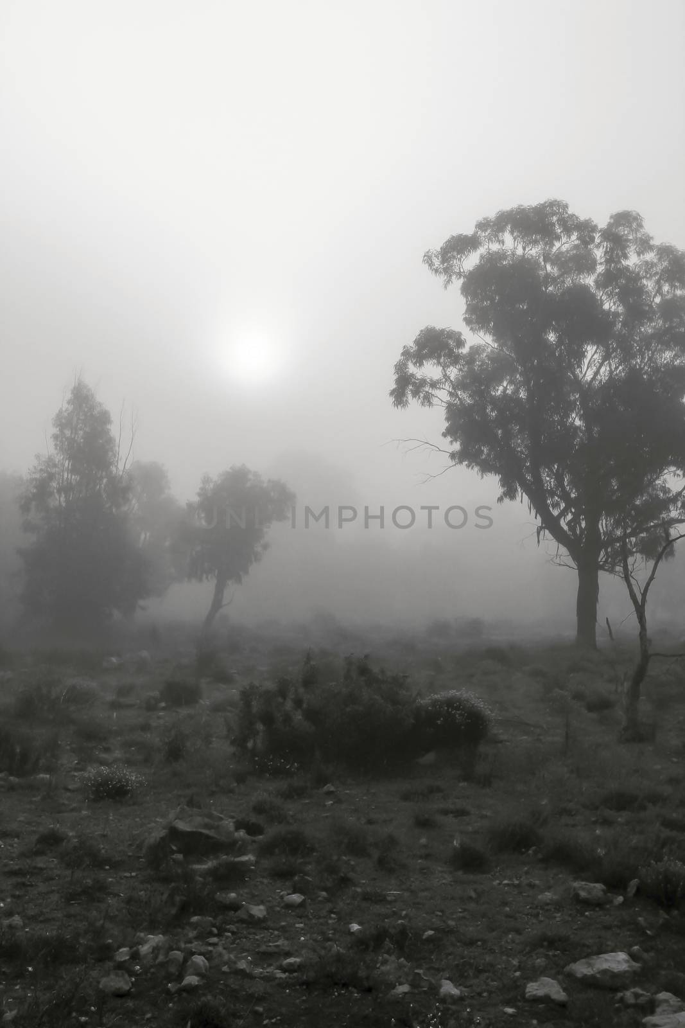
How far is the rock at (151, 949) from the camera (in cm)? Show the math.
Edge pixels: (137, 949), (167, 949)
Real span ~ 22.4 cm
Span in the image = 167 - 137 = 30 px
Focal length ~ 800 px
Depth = focal length * real span / span in the image = 800 * 22.4 / 30 = 597.3 cm
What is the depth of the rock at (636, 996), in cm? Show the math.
Edge pixels: (617, 997), (652, 998)
Real span ~ 24.2 cm
Span in the image = sqrt((652 - 617)**2 + (998 - 997)**2) = 35 px
Depth = focal length * real span / span in the image = 800 * 24.2 / 35 = 553.1 cm
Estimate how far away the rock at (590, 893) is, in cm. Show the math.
Edge pixels: (571, 893), (609, 897)
Real span ~ 34.2 cm
Span in the image = sqrt((609 - 571)**2 + (897 - 893)**2) = 38 px
Depth = focal length * real span / span in the image = 800 * 34.2 / 38 = 720.0 cm
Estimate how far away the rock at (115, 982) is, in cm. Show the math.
Edge pixels: (98, 985), (132, 985)
Real span ~ 23.3 cm
Span in the image = 132 - 98 = 34 px
Depth = focal length * real span / span in the image = 800 * 23.3 / 34 = 548.2 cm
